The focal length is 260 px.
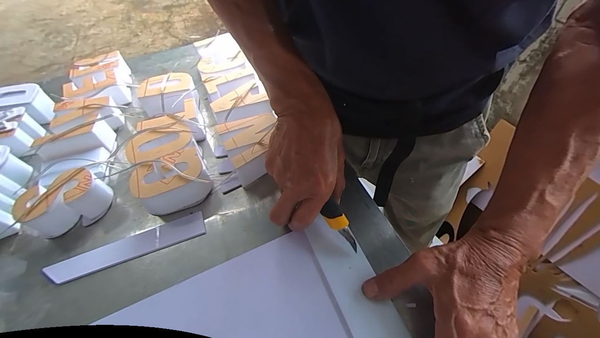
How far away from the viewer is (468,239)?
243mm

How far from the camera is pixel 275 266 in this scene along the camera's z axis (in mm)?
294

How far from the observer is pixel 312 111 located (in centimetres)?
25.6

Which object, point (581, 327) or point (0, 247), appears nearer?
point (0, 247)

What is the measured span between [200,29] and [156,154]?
2.43m

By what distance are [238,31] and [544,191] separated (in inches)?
12.54

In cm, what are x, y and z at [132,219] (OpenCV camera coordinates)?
(-21.5, 6.4, 33.8)

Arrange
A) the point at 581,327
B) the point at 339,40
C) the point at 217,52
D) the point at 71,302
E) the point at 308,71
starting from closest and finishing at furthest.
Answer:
the point at 339,40 → the point at 308,71 → the point at 71,302 → the point at 217,52 → the point at 581,327

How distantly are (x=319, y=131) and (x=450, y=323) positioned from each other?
0.645 ft

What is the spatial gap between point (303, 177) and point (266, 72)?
111mm

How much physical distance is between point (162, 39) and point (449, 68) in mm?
2581

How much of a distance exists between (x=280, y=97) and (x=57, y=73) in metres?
2.56

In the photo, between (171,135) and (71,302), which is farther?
(171,135)

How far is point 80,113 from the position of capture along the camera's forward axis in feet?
1.31

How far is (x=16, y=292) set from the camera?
305 millimetres

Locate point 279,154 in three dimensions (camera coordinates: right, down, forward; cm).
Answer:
(-2.1, -1.5, 26.8)

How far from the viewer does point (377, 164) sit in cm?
47.3

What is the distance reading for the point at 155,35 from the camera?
231.3cm

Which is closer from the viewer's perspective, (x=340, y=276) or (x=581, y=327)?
(x=340, y=276)

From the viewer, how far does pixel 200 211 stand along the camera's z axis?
0.34 m

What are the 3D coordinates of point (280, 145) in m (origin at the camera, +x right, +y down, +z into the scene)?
(-0.020, -0.024, 0.268)

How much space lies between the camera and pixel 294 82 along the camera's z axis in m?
0.26

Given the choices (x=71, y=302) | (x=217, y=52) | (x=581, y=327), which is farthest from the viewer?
(x=581, y=327)
